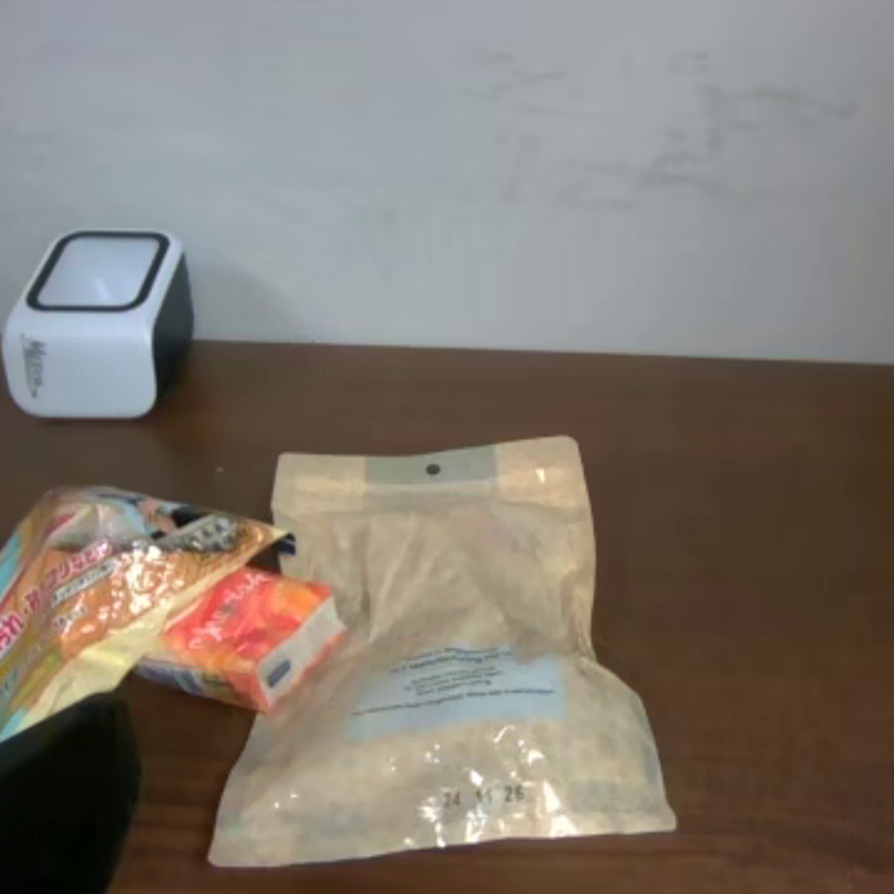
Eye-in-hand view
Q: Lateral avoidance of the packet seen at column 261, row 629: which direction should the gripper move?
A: right
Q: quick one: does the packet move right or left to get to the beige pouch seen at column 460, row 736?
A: right
